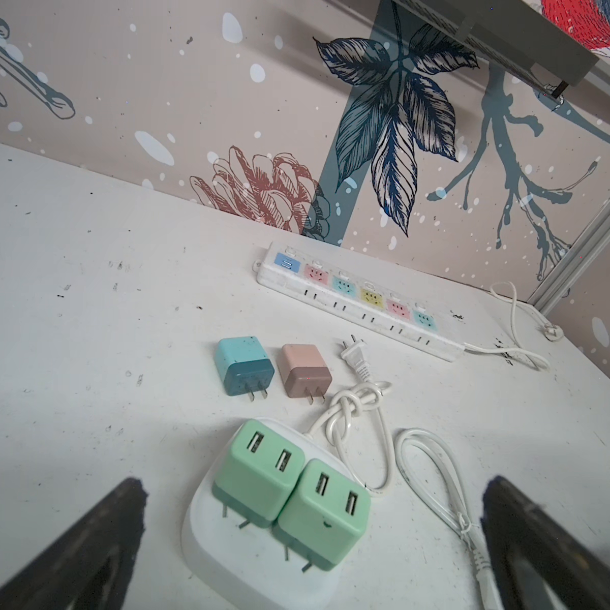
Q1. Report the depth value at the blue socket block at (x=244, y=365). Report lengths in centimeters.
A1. 29.9 cm

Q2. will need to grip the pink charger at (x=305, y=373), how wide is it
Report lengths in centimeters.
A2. 4.4 cm

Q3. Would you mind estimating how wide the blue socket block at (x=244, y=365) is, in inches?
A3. 1.7 in

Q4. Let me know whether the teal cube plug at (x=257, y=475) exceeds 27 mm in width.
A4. Yes

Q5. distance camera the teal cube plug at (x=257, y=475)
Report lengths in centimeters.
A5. 18.1 cm

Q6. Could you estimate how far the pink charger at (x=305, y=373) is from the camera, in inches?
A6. 12.6 in

